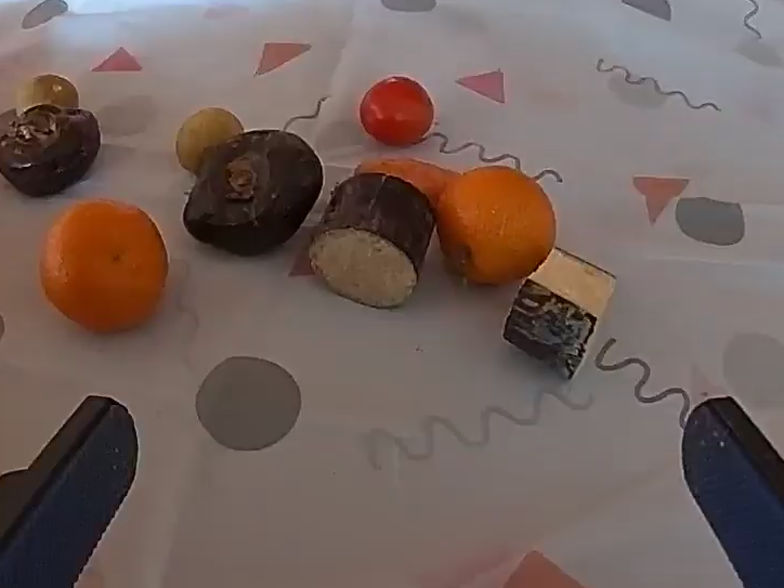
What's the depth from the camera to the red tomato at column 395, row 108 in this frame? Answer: 26 centimeters
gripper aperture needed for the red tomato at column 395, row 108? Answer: 3 centimeters
